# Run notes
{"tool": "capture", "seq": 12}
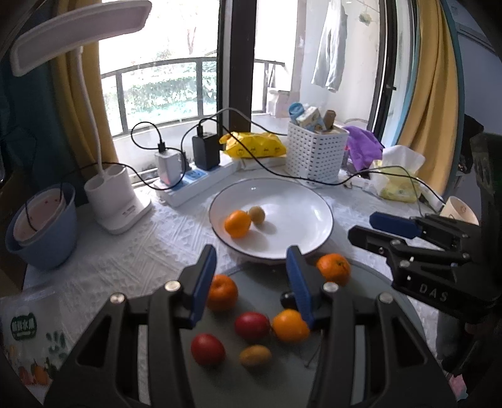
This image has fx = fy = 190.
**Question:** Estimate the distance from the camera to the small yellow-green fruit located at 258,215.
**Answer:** 26.1 cm

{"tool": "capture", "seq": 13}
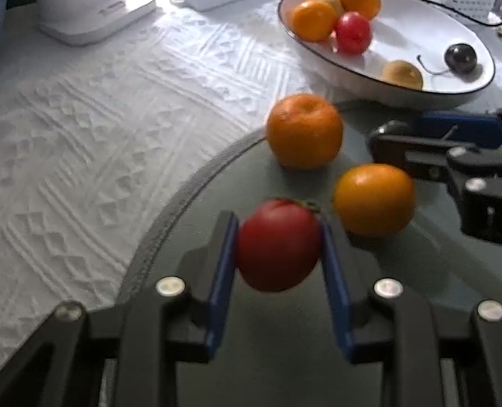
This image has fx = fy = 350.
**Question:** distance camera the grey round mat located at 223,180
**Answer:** 16.6 cm

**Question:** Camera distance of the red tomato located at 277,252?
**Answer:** 10.5 cm

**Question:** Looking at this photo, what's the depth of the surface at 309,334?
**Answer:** 12.8 cm

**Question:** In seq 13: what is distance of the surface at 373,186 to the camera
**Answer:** 13.4 cm

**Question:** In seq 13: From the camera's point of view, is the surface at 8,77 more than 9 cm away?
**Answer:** yes

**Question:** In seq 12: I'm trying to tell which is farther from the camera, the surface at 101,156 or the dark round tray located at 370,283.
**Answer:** the surface at 101,156

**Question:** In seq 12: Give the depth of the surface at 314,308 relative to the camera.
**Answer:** 6.8 cm

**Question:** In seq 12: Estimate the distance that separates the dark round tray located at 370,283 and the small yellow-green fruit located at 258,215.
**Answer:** 18.0 cm

